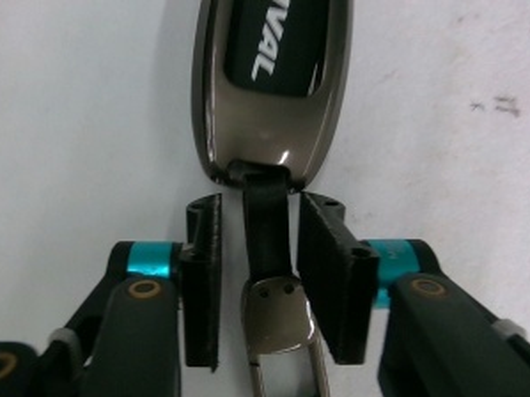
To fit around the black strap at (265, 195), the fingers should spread 1.1 centimetres.
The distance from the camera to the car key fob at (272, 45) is 10.2 centimetres.
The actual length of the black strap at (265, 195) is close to 2.8 centimetres.
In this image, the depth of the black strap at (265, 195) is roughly 9.8 centimetres.
